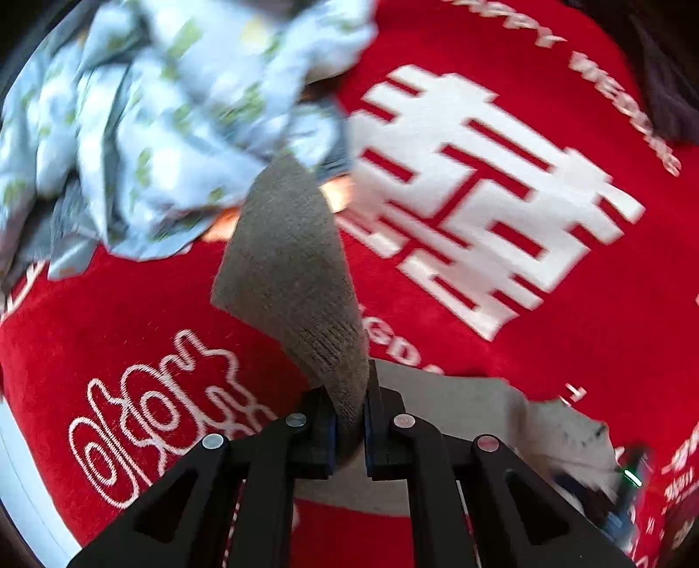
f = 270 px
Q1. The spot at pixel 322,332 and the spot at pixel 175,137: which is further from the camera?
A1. The spot at pixel 175,137

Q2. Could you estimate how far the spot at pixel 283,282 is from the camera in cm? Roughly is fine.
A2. Approximately 8 cm

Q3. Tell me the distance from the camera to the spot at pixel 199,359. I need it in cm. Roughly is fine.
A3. Approximately 18 cm

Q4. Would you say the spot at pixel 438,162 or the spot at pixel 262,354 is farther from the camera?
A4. The spot at pixel 438,162

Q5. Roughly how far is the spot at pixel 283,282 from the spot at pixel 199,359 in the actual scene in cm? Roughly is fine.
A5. Approximately 15 cm

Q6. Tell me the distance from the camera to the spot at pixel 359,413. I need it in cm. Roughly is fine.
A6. Approximately 9 cm

